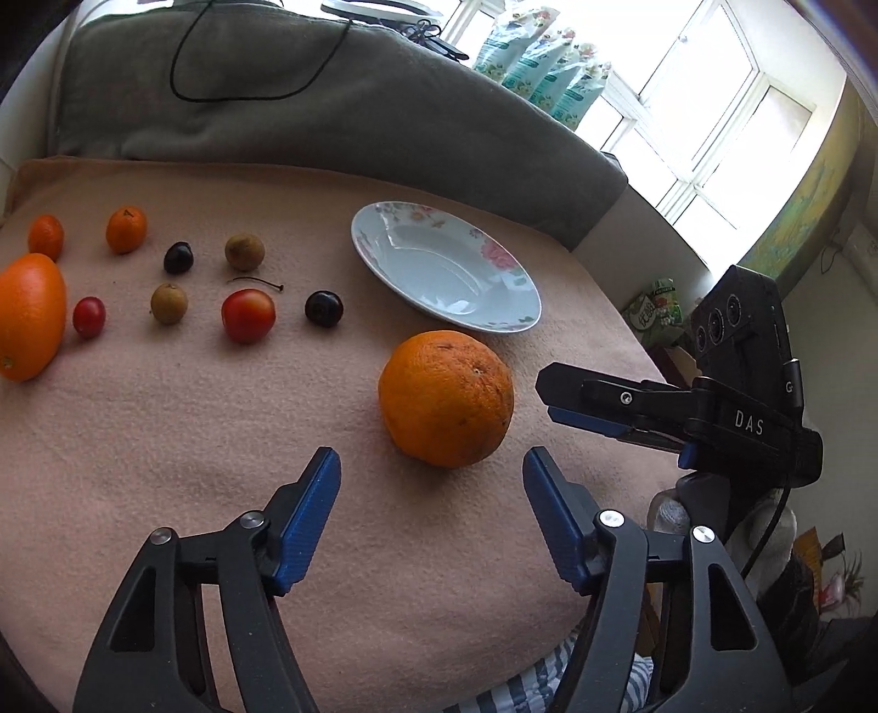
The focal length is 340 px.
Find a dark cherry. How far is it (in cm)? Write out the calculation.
Position in the image: (324, 309)
Edges: (317, 326), (331, 292)
Size in the image = √((331 − 317)² + (326 − 292)²) = 37 px
Real size ≈ 2.3 cm
Distance = focal length × real size / size in the image = 340 × 2.3 / 37 = 21.1 cm
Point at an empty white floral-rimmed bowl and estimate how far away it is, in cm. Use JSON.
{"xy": [526, 306], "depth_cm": 28.9}
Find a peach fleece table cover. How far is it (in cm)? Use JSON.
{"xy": [164, 416], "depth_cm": 12.5}
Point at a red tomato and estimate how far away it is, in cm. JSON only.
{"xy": [248, 315], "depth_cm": 16.4}
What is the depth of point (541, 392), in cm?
13.5
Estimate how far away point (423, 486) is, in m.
0.166
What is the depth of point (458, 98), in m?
0.287
